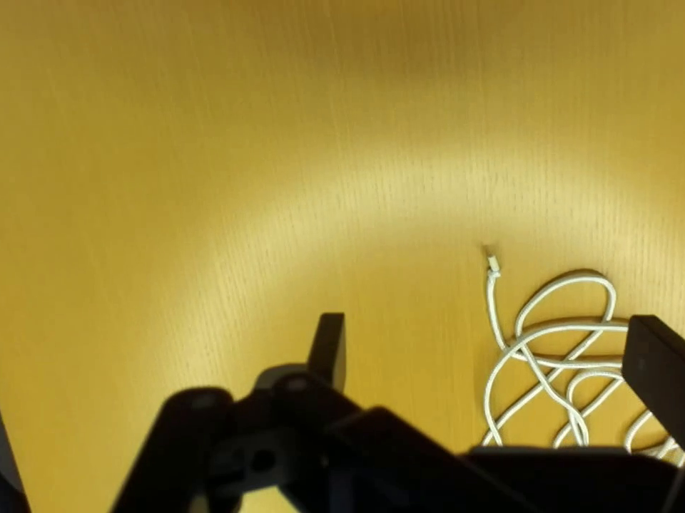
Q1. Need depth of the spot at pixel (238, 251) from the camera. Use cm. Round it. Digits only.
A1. 46

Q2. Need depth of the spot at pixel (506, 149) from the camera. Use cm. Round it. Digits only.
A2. 40

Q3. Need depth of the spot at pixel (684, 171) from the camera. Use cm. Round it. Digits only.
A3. 39

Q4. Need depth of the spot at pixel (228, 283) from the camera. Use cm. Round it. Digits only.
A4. 47

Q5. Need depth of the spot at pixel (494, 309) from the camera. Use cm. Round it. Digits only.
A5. 45

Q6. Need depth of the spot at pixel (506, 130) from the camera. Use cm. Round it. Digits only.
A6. 40

